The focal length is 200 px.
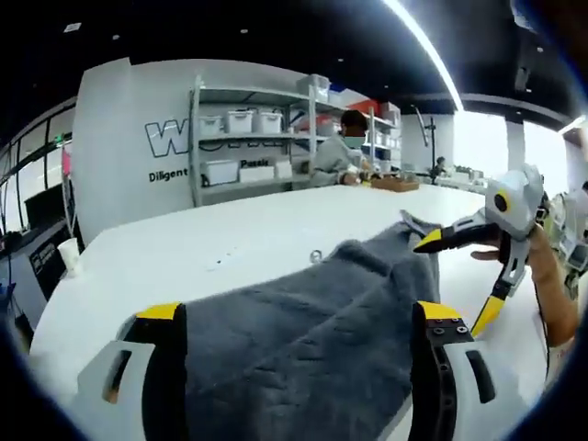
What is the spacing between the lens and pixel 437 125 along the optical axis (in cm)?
418.6

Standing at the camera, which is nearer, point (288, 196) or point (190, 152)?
point (288, 196)

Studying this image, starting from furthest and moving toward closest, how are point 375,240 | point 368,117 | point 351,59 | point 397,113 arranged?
point 397,113 > point 368,117 > point 351,59 > point 375,240

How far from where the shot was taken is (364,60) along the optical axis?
2.336 m

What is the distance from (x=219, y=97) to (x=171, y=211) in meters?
1.555

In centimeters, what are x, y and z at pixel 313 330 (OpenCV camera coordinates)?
(1.7, 11.8, 18.5)

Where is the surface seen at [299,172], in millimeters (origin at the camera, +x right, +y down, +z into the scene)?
(20, -771, 3092)

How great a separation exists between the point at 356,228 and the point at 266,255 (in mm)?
266

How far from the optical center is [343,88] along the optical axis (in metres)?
3.481

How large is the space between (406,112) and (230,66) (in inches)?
206.86

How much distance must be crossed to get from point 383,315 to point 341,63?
3709mm

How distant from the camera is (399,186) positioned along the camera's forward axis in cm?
109.7

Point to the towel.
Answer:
[312, 322]

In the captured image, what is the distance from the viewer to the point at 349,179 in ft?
4.483

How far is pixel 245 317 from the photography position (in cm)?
21.5

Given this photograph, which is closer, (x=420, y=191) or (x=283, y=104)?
(x=420, y=191)

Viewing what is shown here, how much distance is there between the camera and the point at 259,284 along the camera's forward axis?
289mm

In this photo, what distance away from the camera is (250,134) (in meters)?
1.919
